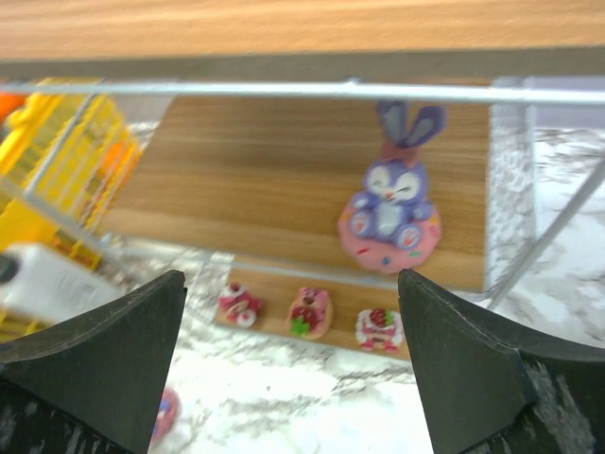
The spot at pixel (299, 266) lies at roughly 25.3 cm from the camera.
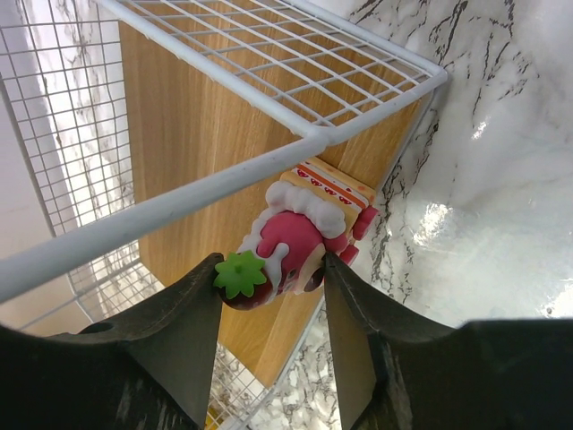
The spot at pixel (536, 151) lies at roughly 12.0 cm from the camera.
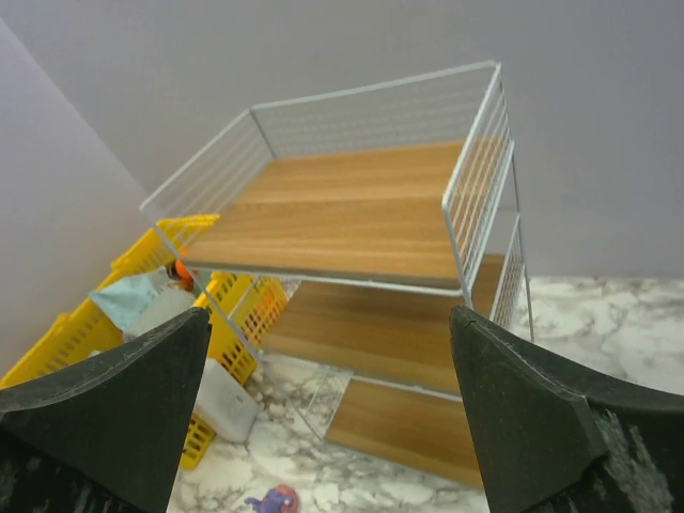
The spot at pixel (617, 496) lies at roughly 6.2 cm from the camera.
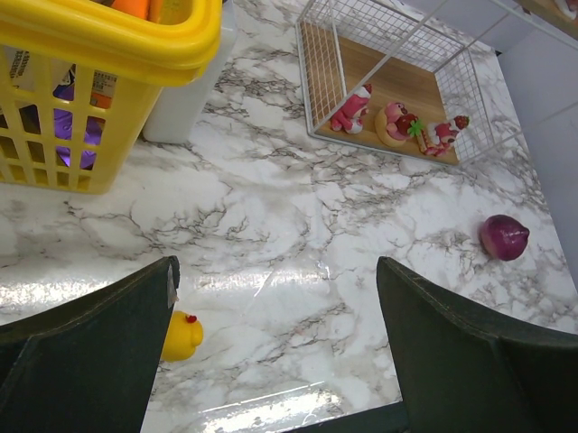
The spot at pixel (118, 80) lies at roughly 16.0 cm from the camera.
